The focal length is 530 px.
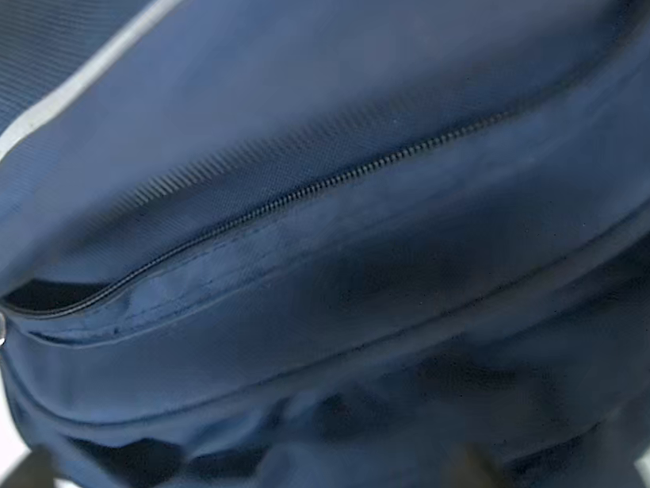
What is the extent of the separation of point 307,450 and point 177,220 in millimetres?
77

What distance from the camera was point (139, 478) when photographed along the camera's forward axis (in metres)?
0.17

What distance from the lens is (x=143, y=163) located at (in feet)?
0.47

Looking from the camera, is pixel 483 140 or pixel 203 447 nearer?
pixel 483 140

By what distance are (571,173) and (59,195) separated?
0.471 ft

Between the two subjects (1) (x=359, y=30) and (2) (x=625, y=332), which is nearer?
(1) (x=359, y=30)

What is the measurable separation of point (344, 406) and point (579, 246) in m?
0.08

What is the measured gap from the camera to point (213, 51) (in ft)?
0.46

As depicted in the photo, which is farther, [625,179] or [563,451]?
[563,451]

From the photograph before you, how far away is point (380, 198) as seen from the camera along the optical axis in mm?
144

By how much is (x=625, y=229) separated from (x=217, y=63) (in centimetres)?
11.3

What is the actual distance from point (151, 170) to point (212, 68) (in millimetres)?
32

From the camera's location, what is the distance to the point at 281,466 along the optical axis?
0.567 ft

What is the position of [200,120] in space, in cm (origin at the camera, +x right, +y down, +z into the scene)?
(-3.4, -3.2, 13.9)

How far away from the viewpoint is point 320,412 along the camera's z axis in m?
0.17

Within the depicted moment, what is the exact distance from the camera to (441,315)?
149 mm

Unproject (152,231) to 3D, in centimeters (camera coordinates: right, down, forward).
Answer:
(-5.1, -0.4, 15.2)

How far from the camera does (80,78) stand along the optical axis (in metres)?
0.16

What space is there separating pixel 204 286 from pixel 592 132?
109 mm

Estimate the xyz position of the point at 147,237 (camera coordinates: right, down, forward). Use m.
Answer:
(-0.053, -0.002, 0.153)

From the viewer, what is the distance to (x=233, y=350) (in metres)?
0.15
